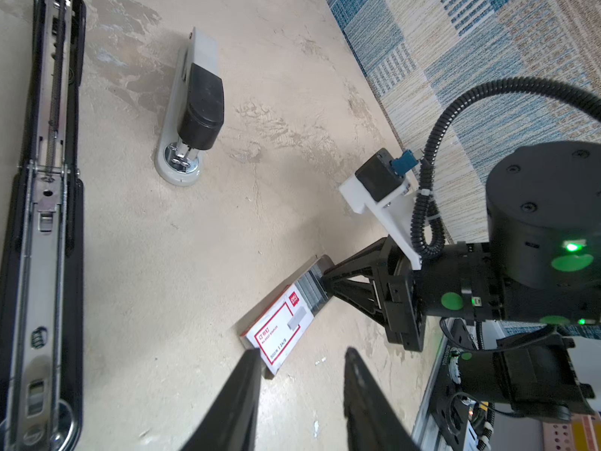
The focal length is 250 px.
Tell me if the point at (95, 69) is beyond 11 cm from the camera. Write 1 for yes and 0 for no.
1
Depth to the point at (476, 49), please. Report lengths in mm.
501 mm.
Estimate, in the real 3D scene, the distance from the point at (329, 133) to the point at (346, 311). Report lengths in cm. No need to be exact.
26 cm.
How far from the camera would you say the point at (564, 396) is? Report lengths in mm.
280 mm.
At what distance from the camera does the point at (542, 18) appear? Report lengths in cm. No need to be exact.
43 cm.
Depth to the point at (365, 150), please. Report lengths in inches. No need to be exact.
19 in.
